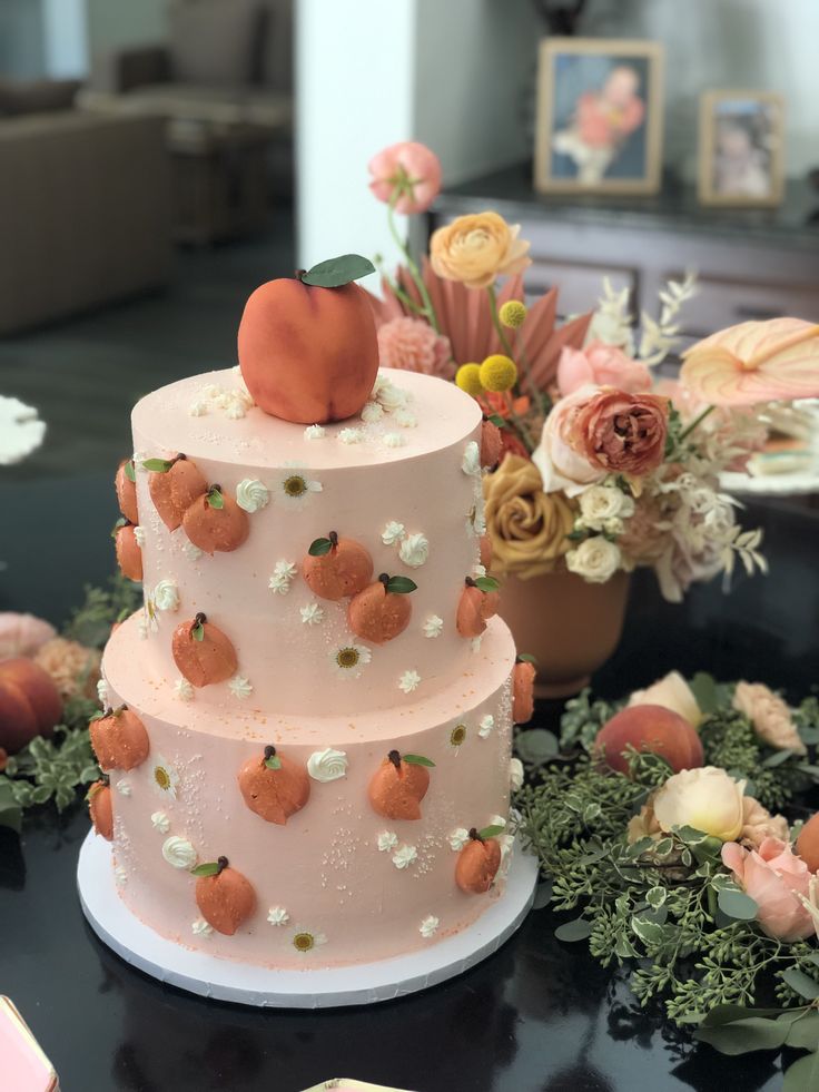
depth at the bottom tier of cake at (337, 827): 107.4 centimeters.
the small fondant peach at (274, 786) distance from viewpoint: 104.9 centimeters.
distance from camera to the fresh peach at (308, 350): 106.0 centimeters.
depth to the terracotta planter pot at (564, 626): 134.7 centimeters.
